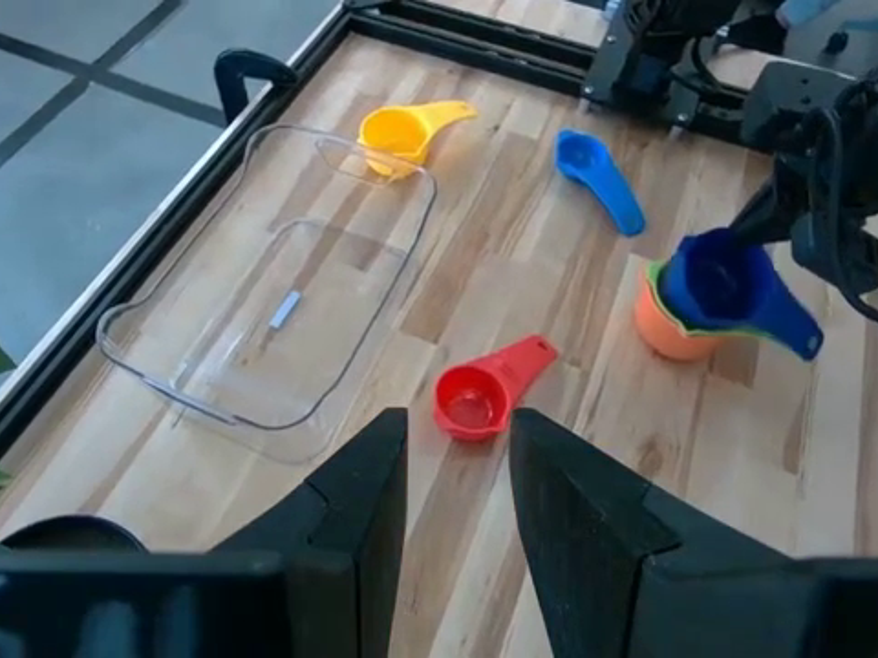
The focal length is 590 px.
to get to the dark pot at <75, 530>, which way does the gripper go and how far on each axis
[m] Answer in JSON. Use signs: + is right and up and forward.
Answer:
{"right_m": -0.212, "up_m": -0.175, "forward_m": 0.193}
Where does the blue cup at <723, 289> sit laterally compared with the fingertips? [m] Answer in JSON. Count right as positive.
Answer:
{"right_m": 0.234}
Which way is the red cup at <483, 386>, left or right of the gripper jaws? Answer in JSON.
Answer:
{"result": "right"}
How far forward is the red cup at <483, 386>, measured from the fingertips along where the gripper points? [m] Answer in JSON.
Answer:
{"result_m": 0.348}
